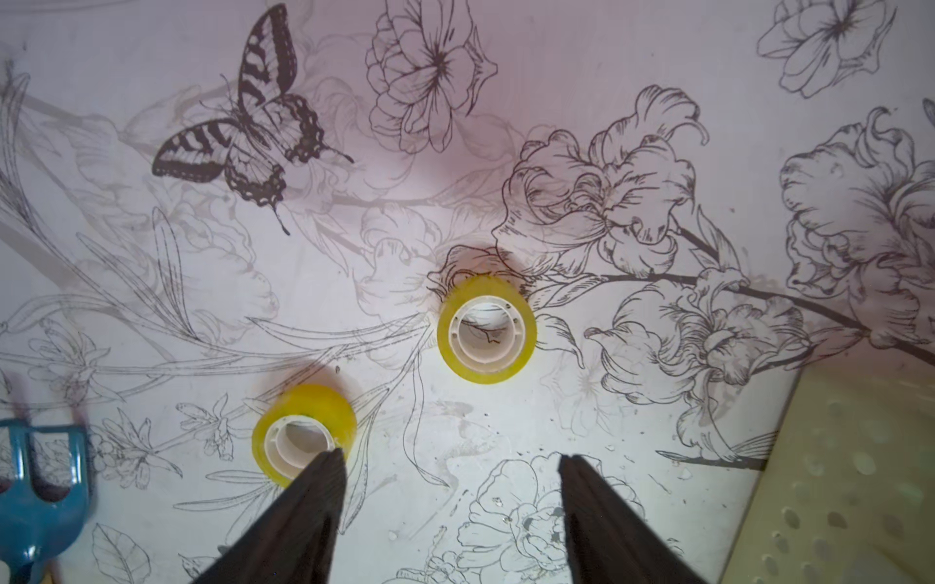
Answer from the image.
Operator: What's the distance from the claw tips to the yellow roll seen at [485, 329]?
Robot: 3.2 inches.
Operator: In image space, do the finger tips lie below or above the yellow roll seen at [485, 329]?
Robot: Below.
